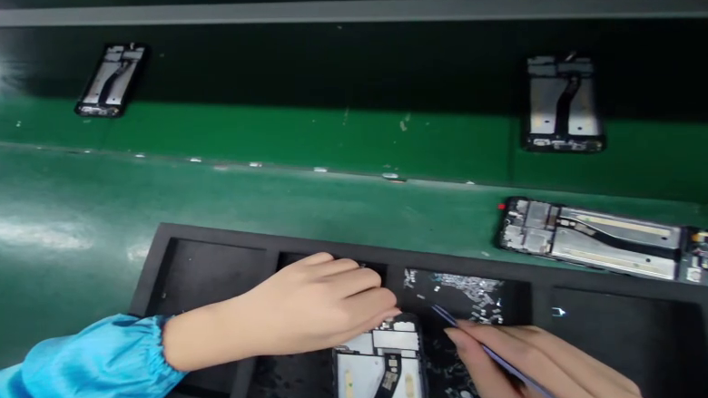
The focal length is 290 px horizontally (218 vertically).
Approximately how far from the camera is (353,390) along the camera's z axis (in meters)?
0.237

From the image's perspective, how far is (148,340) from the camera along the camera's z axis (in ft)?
0.588

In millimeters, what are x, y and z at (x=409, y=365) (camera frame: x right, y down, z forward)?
(44, 184, 253)

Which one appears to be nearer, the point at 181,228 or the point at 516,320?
the point at 181,228

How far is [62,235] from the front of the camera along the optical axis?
0.867 ft

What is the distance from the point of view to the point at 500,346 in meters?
0.216

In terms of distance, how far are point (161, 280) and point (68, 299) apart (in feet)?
0.381

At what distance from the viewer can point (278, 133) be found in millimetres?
366

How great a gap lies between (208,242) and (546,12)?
0.516 meters

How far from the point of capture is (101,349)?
6.50 inches

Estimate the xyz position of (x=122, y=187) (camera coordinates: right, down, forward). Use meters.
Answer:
(-0.286, -0.024, 0.299)

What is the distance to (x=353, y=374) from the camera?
242 millimetres

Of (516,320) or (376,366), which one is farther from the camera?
(516,320)

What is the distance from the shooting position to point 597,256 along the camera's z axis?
356 millimetres

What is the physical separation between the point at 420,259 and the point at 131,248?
31.2cm

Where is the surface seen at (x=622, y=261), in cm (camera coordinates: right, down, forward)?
(23.9, 8.1, 35.8)

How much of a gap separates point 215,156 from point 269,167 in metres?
0.075

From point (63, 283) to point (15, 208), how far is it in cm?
16.0

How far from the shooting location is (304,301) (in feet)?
0.656

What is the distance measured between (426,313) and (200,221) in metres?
0.260
